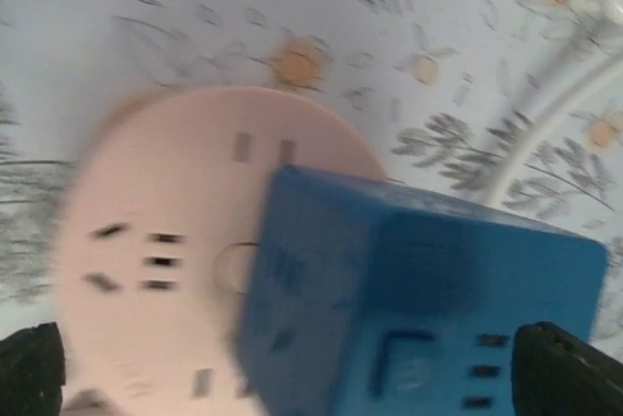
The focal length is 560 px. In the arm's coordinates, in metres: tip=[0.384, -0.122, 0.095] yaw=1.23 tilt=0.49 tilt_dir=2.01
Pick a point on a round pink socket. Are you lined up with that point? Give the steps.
Round pink socket: at (161, 214)
Going straight down, the gripper lands at: (209, 263)
Gap right in the picture ~ -0.013 m
Gap up in the picture ~ 0.015 m
Picture right, in the arm's axes = (cos(yaw), sin(yaw)) = (cos(1.23), sin(1.23)) = (0.334, 0.942)
Picture up, in the arm's axes = (-sin(yaw), cos(yaw)) = (-0.942, 0.334)
Move = gap right * picture right + gap up * picture up = -0.013 * (0.334, 0.942) + 0.015 * (-0.942, 0.334) = (-0.018, -0.007) m
Target = tip + move = (0.384, -0.122) + (-0.018, -0.007) = (0.366, -0.129) m
Distance to move = sqrt((-0.018)**2 + (-0.007)**2) = 0.019 m
Lined up (within 0.02 m)? 0.019 < 0.02, so yes
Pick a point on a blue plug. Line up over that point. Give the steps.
Blue plug: at (402, 277)
Going straight down, the gripper lands at: (209, 263)
Gap right in the picture ~ 0.021 m
Gap up in the picture ~ 0.012 m (measured parallel to the ground, though from here the point appears below the landing spot)
Picture right, in the arm's axes = (cos(yaw), sin(yaw)) = (cos(1.23), sin(1.23)) = (0.334, 0.942)
Picture up, in the arm's axes = (-sin(yaw), cos(yaw)) = (-0.942, 0.334)
Move = gap right * picture right + gap up * picture up = 0.021 * (0.334, 0.942) + 0.012 * (-0.942, 0.334) = (-0.004, 0.024) m
Target = tip + move = (0.384, -0.122) + (-0.004, 0.024) = (0.380, -0.098) m
Distance to move = sqrt((-0.004)**2 + 0.024**2) = 0.024 m
Lined up already (within 0.02 m)? 0.024 >= 0.02, so no
